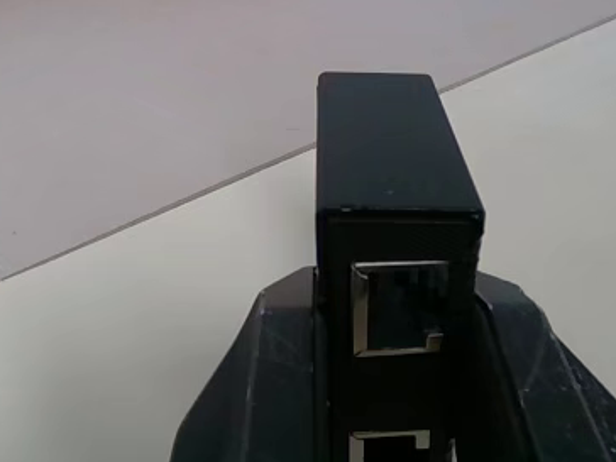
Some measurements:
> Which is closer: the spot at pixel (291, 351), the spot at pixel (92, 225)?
The spot at pixel (291, 351)
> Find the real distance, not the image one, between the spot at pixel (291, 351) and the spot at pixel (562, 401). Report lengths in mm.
Around 28 millimetres
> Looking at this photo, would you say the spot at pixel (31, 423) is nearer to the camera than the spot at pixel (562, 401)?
No
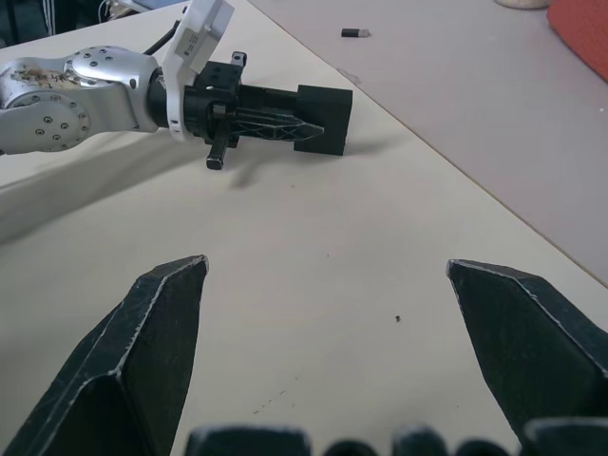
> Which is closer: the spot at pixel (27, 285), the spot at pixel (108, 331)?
The spot at pixel (108, 331)
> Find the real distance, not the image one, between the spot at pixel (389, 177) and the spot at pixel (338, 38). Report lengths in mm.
Around 251 millimetres
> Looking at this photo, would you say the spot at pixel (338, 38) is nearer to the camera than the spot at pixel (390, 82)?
No
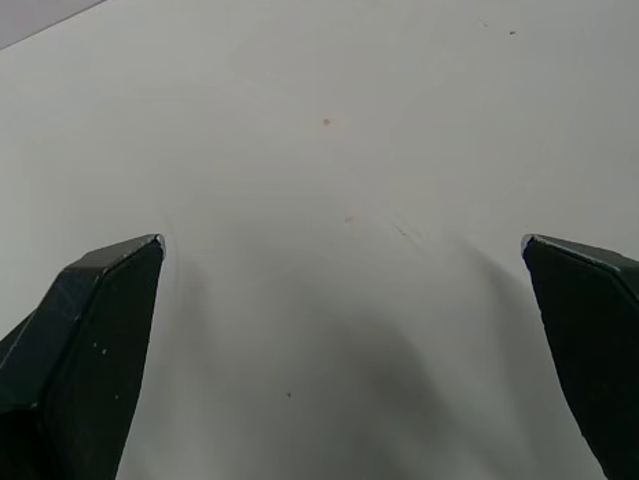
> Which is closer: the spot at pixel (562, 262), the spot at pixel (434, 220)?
The spot at pixel (562, 262)
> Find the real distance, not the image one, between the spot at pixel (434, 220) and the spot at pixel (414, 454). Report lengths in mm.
Around 60 millimetres
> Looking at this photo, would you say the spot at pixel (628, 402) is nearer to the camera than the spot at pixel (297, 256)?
Yes
